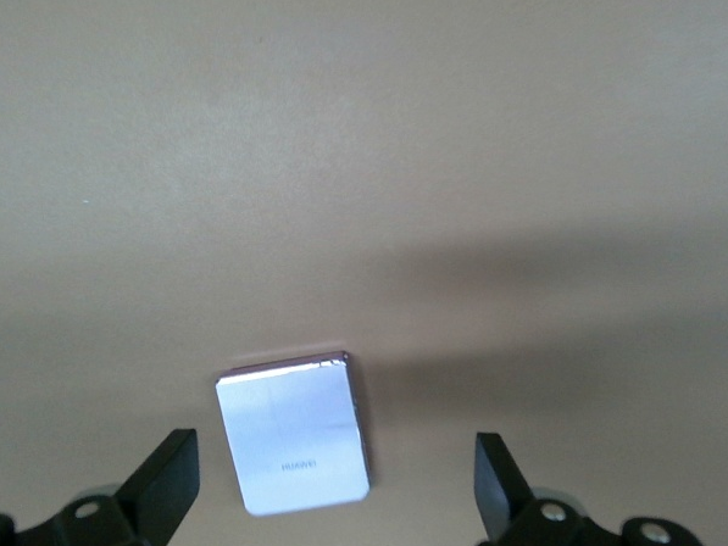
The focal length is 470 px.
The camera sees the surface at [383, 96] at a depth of 24.9cm.
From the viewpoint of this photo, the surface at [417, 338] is 26.9cm away.
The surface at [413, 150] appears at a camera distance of 25.2cm.
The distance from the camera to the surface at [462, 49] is 24.2cm.
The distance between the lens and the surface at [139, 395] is 28.5cm.
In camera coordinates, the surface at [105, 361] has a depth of 28.3cm.
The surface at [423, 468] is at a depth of 28.2cm.
